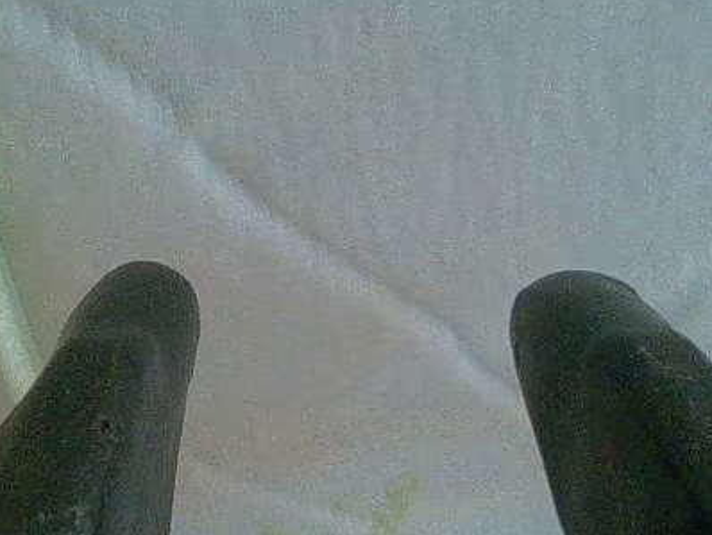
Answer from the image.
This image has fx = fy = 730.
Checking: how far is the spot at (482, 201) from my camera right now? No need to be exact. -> Approx. 193 mm.
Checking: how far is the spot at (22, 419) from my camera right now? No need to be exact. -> Approx. 63 mm.
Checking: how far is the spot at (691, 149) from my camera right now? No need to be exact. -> Approx. 184 mm.
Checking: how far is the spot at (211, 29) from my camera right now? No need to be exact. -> Approx. 160 mm.
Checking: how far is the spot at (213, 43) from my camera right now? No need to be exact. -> Approx. 163 mm.
